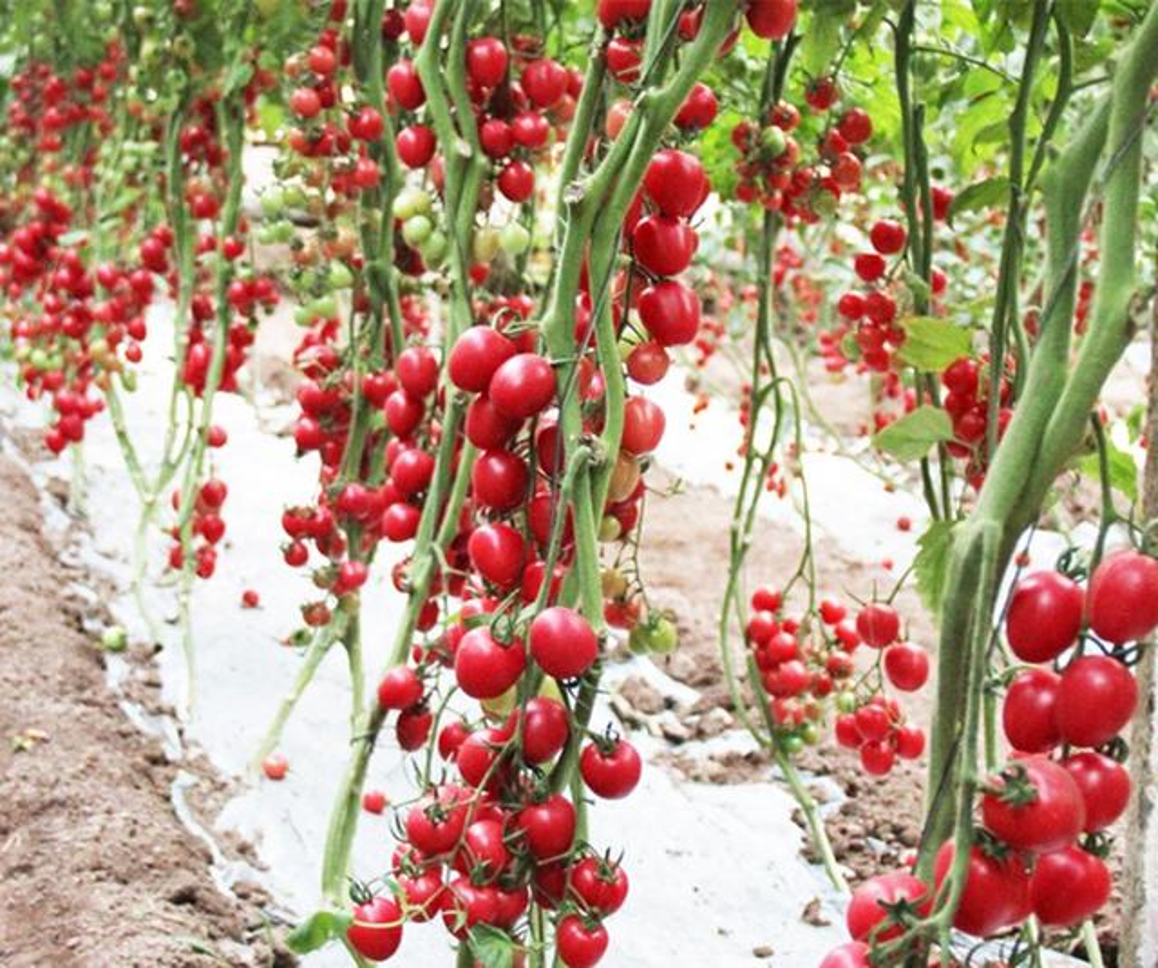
So how far away from us is the cluster of red tomatoes at (831, 673) in this picture, in centimetres? Leave out the unit.
124.0
Estimate how far from the lens the red tomato at (1034, 806) is. Answer in centimetres. Leave out the unit.
60.7
Looking at the picture, what's the actual width of the cluster of red tomatoes at (831, 673), in centimetres? Leave out the unit.
11.2
I'm about to grab the red tomato at (1034, 806). How wide is it, in centimetres? Leave out the unit.
2.9
Work out how far the cluster of red tomatoes at (831, 673) is from the red tomato at (1034, 806). Answer in centimetres. Leave out the unit.
63.4
